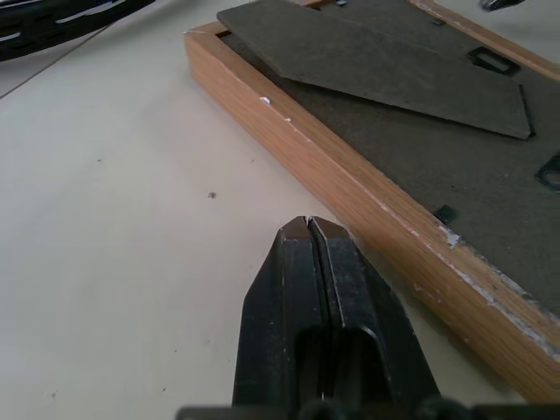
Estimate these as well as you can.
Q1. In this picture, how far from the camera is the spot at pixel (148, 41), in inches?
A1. 6.5 in

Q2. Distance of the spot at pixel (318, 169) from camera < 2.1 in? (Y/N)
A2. N

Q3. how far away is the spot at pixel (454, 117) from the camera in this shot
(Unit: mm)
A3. 123 mm

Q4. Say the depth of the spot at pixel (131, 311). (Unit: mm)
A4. 96 mm

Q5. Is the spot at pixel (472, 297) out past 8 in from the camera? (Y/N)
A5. N

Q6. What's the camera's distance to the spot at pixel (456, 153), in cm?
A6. 11.4 cm

